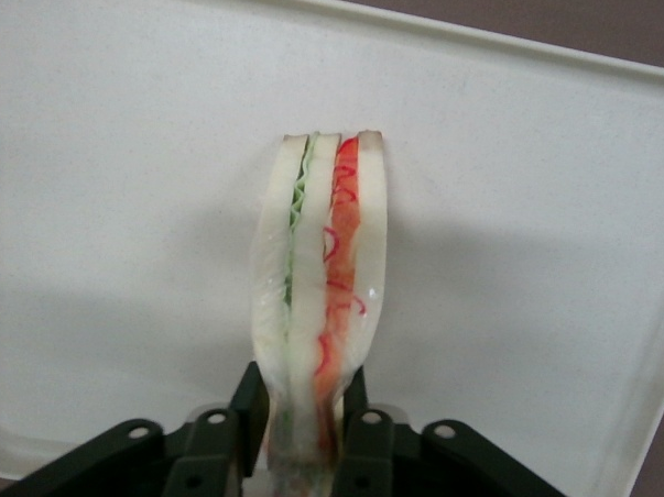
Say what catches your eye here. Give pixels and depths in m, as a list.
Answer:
- sandwich (319,285): 0.144 m
- cream tray (116,198): 0.209 m

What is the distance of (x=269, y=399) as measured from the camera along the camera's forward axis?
5.85 inches

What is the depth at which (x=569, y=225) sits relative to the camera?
211 millimetres

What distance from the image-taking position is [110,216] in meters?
0.21

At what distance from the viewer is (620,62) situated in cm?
19.0

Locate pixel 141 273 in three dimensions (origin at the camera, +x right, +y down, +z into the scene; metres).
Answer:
(-0.097, 0.013, 0.218)

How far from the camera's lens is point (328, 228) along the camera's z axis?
15.1 cm

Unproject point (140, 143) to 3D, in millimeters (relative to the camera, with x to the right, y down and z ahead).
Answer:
(-91, -50, 202)

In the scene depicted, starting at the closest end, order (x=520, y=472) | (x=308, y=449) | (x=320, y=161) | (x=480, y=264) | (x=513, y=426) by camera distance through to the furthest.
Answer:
(x=520, y=472), (x=308, y=449), (x=320, y=161), (x=480, y=264), (x=513, y=426)

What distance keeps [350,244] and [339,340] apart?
0.03 meters

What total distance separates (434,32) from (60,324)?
0.24m

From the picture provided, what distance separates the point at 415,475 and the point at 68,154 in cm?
20.3

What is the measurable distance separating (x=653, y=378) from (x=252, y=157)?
24.6 cm

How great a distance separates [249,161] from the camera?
20.4cm

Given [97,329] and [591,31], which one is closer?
[591,31]

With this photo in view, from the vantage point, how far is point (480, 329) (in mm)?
224

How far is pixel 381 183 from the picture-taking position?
164mm

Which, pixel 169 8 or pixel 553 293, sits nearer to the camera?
pixel 169 8
